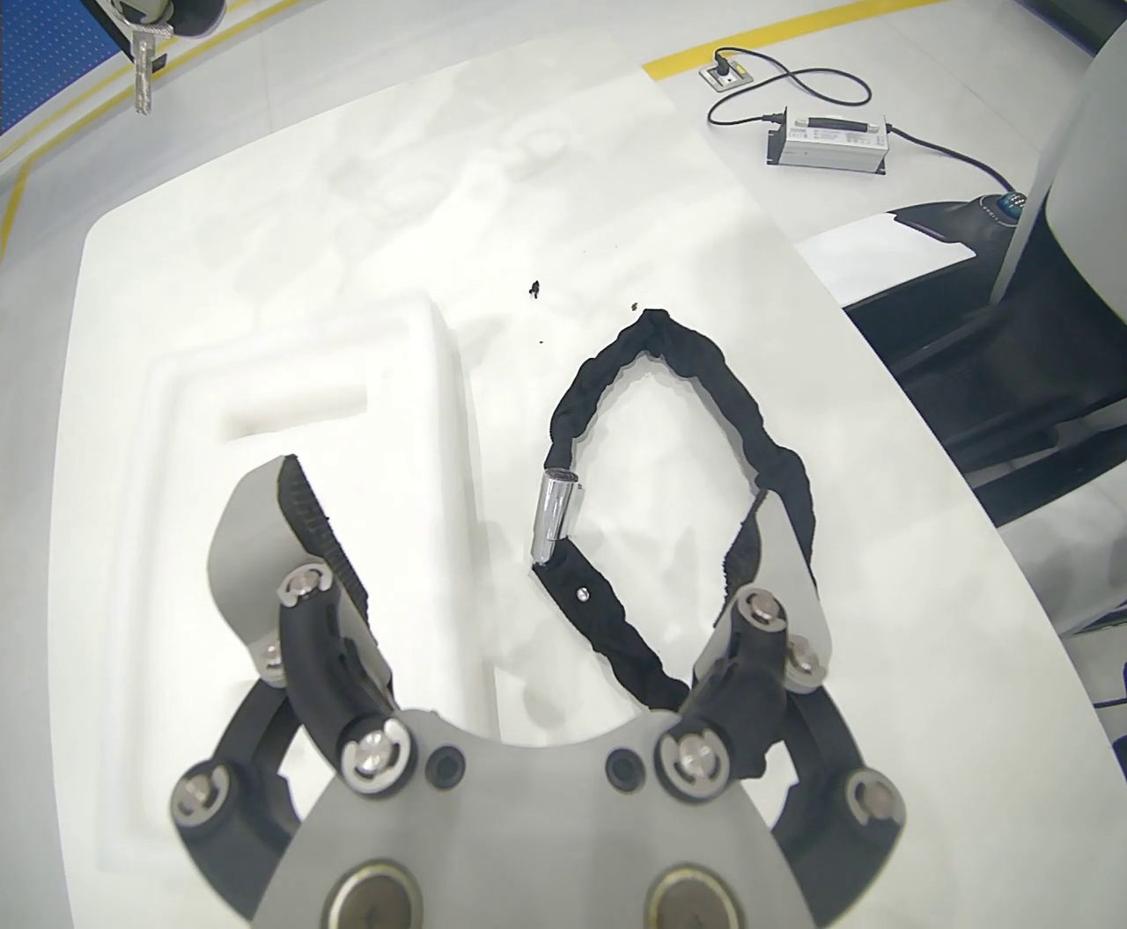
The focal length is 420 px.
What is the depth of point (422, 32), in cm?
145.7
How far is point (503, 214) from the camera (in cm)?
33.7
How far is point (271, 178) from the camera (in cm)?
38.7
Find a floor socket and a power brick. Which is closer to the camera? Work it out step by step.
Floor socket: pixel (729, 80), depth ≈ 111.7 cm
Power brick: pixel (829, 143), depth ≈ 93.3 cm
Comparison: 93.3 < 111.7
Closer to the camera: power brick
